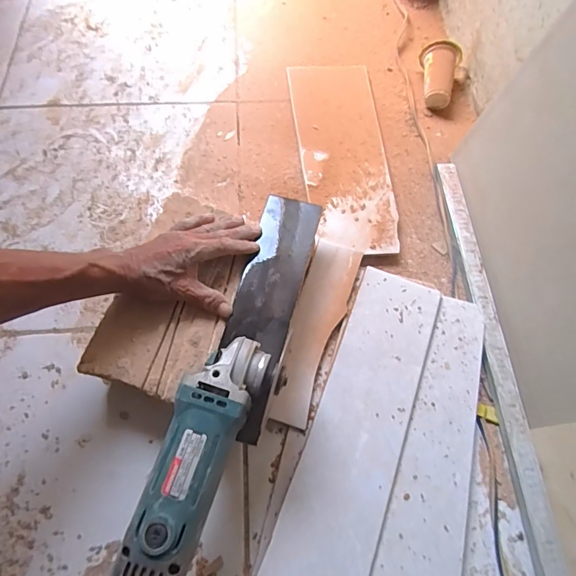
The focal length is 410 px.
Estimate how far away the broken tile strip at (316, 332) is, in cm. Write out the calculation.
Endpoints: (342, 246), (281, 423)
Actual size ≈ 24.1 cm
Size in the image = √((342 - 281)² + (423 - 246)²) = 187 px
Distance from the camera = focal length · actual size / size in the image = 410 · 24.1 / 187 = 52.8 cm
